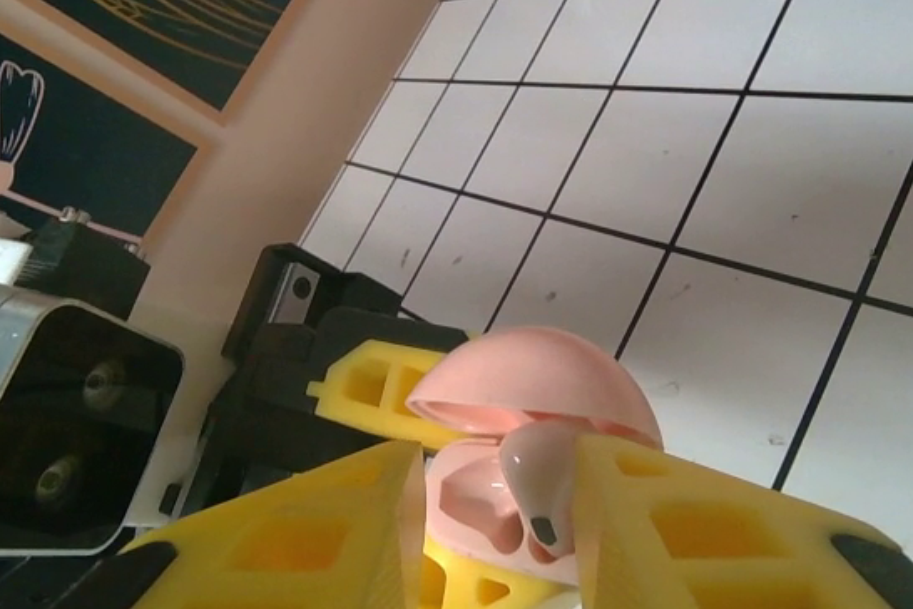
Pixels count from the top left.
* **tool-frame planar TCP move to the earbud near (535,481):** right 1 cm / down 1 cm
* **gripper move toward the case near (530,380):** right 1 cm / up 0 cm / forward 2 cm
